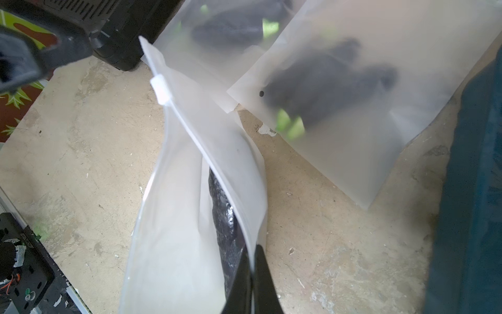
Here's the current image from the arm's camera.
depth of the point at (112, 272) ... 0.289 m
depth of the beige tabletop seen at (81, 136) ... 0.374 m
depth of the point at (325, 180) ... 0.247 m
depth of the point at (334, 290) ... 0.217 m
